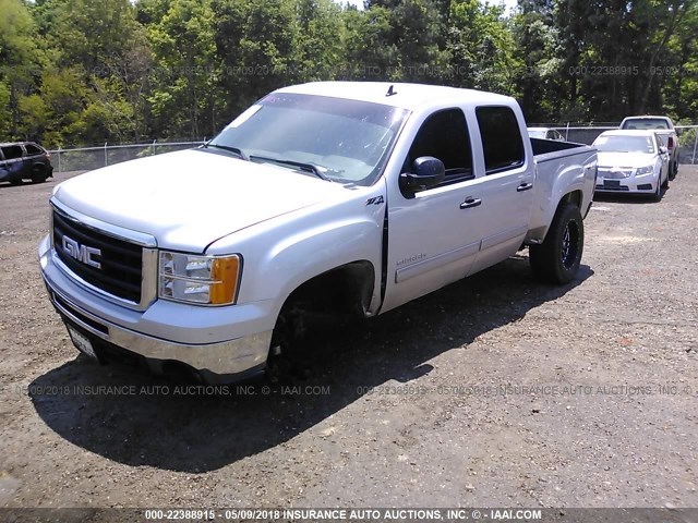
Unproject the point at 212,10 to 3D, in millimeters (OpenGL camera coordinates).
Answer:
(-8868, 16287, -39312)

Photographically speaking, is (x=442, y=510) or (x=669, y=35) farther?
(x=669, y=35)

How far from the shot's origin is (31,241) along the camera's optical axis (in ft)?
28.2

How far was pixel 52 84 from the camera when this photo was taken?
45.2 m

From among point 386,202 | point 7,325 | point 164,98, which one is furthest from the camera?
point 164,98

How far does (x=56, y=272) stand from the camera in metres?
3.87

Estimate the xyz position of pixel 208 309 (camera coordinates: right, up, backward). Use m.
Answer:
(-0.75, -0.26, -3.25)

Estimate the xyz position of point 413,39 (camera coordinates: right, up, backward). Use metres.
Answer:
(4.10, 14.01, -38.31)

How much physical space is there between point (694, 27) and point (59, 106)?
42.6 m

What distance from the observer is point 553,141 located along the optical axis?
7352mm

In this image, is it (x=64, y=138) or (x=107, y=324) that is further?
(x=64, y=138)

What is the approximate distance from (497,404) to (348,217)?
5.31 feet

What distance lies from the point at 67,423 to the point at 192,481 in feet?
3.41

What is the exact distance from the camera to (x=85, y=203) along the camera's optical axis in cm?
369

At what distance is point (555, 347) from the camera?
5047 millimetres

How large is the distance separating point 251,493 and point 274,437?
1.66ft

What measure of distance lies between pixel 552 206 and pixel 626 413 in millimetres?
2665

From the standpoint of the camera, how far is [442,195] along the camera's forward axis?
4.59 metres

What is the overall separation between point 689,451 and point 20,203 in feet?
46.2

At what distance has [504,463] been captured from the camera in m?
3.44

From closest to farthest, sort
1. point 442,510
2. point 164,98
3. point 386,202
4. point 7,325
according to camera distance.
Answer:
point 442,510
point 386,202
point 7,325
point 164,98

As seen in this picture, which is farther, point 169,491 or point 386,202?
point 386,202

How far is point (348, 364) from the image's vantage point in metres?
4.57
